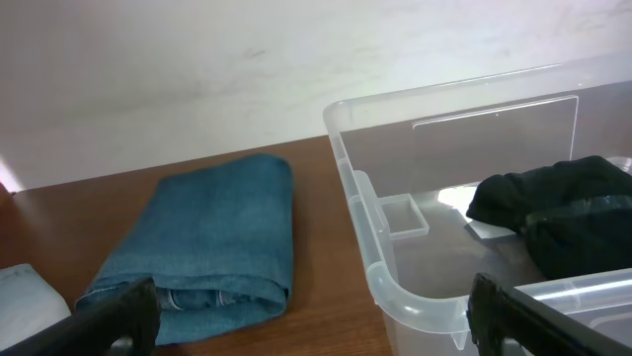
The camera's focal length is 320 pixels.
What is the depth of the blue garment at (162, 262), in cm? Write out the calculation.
True size ≈ 19.3 cm
Opposite edges: (92, 281), (291, 230)
Size in the image = √((291 - 92)² + (281 - 230)²) = 205 px
Depth = focal length · true size / size in the image = 320 · 19.3 / 205 = 30.1 cm
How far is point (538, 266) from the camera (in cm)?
26.8
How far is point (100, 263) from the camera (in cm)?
39.9
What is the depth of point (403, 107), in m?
0.355
